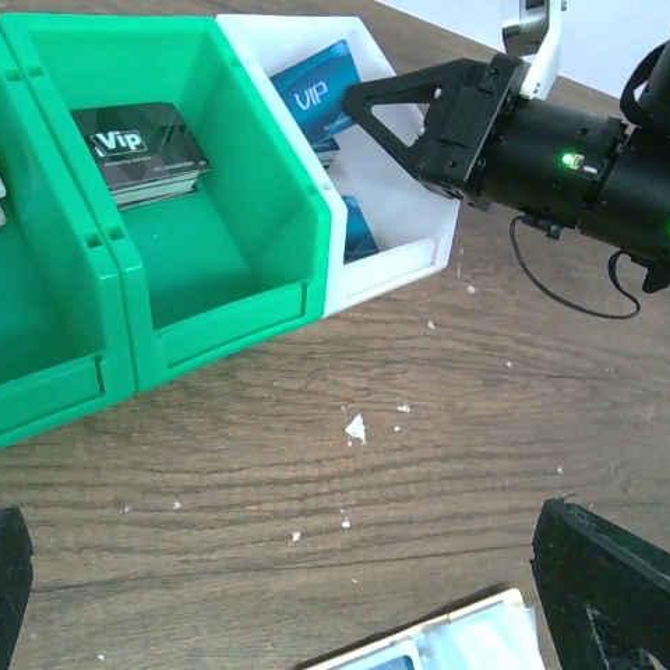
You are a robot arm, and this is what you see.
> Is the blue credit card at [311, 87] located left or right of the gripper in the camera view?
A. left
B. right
B
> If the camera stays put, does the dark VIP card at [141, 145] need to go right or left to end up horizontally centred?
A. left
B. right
B
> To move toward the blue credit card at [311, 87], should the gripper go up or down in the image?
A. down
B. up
B
